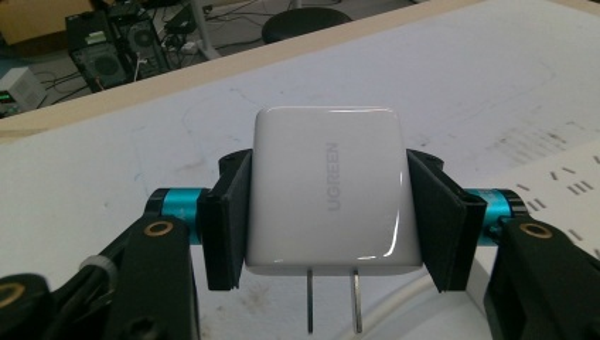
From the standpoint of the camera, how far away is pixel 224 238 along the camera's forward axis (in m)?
0.074

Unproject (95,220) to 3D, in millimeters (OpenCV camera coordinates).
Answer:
(-163, 40, 242)

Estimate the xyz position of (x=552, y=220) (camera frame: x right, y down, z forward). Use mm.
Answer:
(160, 32, 193)

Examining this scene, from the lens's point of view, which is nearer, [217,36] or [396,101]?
[396,101]

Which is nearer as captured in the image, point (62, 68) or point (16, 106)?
point (16, 106)

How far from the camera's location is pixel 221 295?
0.653ft

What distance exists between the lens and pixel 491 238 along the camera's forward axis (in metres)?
0.077

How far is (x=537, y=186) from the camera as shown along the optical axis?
212mm

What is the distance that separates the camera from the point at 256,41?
1.998 m

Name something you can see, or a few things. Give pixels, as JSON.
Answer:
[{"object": "charger", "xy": [327, 191]}]

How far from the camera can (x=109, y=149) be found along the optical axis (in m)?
0.299

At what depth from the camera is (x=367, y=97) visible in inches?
13.46

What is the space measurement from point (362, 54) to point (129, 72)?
4.601 feet

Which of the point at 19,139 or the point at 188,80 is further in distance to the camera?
the point at 188,80

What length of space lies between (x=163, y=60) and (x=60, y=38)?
0.901 metres

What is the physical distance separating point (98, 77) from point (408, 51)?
1437 millimetres

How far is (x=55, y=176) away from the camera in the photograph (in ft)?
0.907

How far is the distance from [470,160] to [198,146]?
0.823ft
